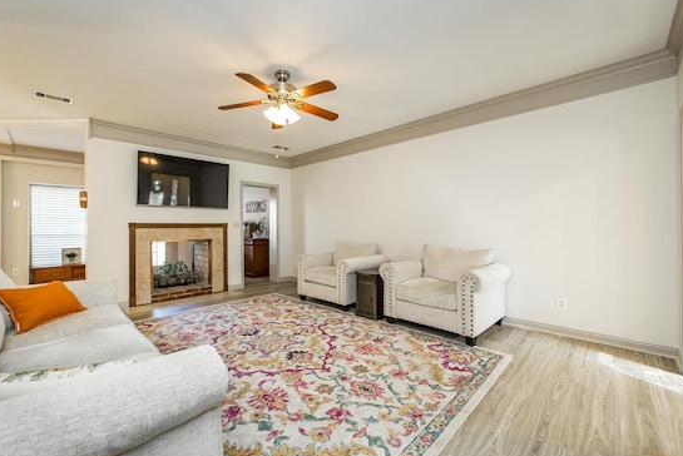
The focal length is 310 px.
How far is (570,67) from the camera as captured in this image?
119 inches

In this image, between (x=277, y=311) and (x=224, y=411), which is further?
(x=277, y=311)

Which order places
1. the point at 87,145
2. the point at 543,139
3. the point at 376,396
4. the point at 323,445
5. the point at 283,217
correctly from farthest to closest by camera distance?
the point at 283,217
the point at 87,145
the point at 543,139
the point at 376,396
the point at 323,445

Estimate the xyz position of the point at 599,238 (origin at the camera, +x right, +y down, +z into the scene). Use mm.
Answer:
(2477, 105, 3136)

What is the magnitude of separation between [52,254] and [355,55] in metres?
6.53

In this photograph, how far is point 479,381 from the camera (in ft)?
7.71

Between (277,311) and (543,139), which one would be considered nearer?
(543,139)

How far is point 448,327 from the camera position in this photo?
3169 millimetres

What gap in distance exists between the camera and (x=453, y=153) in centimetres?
413

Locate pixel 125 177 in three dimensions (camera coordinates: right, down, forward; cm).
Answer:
(-312, -73, 440)

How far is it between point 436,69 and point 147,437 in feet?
10.9

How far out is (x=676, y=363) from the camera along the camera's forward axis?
8.81ft

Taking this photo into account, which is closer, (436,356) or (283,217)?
(436,356)

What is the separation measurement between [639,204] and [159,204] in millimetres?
5742

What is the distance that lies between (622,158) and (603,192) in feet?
1.08

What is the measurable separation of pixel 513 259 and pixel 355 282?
1.92m

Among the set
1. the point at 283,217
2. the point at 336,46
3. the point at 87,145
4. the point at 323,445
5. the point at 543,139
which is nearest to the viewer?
the point at 323,445

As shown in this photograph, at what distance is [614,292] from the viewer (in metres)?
3.06

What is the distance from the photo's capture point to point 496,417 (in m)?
1.93

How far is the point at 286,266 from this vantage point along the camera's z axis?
6.40m

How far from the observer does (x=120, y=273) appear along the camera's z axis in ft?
14.2

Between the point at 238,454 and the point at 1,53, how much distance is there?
11.8 ft

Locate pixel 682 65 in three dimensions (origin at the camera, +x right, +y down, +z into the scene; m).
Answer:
(2.66, -1.27, 2.59)
